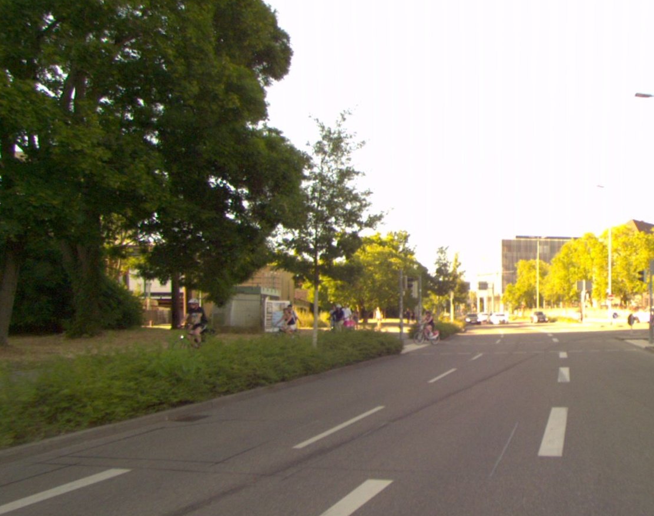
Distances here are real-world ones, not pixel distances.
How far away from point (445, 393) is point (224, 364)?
445 centimetres

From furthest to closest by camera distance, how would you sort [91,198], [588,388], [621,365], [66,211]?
[91,198] > [66,211] > [621,365] > [588,388]

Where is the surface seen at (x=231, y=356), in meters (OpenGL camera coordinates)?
(-1.75, -2.02, -11.46)

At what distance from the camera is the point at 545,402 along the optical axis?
9065 millimetres

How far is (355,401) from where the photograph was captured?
34.1 feet

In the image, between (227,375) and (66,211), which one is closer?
(227,375)

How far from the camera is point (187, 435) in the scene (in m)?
8.48

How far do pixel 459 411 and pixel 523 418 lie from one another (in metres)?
1.25

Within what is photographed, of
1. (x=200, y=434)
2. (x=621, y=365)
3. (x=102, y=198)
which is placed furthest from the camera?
(x=102, y=198)

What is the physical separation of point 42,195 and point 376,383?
877 cm

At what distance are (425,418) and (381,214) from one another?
921 centimetres

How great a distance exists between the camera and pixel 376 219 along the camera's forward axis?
15174 mm

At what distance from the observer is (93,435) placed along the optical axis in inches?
329

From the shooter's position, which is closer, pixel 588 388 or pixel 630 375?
pixel 588 388

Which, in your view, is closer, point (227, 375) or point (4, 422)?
point (4, 422)

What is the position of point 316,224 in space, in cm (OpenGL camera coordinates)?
(-9, 86, -1520)

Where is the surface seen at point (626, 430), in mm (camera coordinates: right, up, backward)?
(4118, -2370, -6469)

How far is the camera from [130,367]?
1017 cm

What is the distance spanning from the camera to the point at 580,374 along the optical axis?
12570 mm

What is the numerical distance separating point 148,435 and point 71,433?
36.7 inches

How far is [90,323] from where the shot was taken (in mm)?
24077

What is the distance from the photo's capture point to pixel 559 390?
407 inches

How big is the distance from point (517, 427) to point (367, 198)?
866 centimetres
